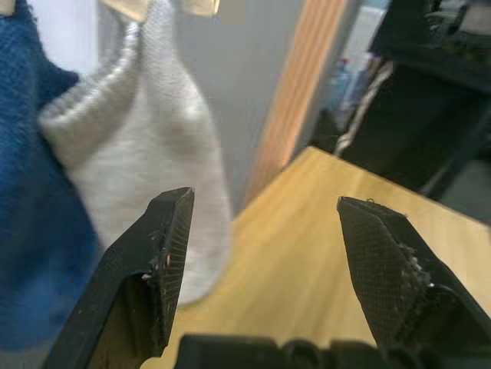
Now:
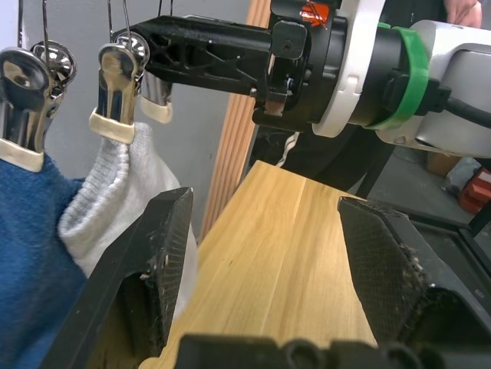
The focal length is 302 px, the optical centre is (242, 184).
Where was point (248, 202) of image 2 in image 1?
[293, 186]
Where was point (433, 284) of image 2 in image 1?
on the gripper
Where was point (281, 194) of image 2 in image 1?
[333, 184]
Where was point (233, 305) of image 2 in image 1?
[262, 291]
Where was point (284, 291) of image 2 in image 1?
[325, 286]
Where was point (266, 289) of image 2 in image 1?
[304, 280]
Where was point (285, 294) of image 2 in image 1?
[325, 289]
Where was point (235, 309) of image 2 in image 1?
[263, 295]
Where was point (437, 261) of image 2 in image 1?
on the gripper
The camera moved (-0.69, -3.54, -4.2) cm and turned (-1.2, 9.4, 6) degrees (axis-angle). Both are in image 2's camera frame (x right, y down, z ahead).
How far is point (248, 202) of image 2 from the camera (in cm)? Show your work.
Match in image 1: (293, 186)
Lens distortion: small
With the camera's turn undone = (293, 186) rotated by (1.2, -9.4, -6) degrees = (243, 177)
Shift in y = 177 - 202 = -25 px
Pixels from centre = 177 - 184 = -7 px
Depth = (focal length * move down - pixels from centre * move ahead) / shift = (302 * (-3.54) - (-7) * (-4.2)) / (-25) = (-1069.08 - 29.4) / (-25) = -1098.48 / (-25) = 43.9 cm
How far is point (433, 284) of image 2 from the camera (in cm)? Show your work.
Match in image 1: it moves with the camera, so can't triangulate
Depth by eye ~ 5.9 cm
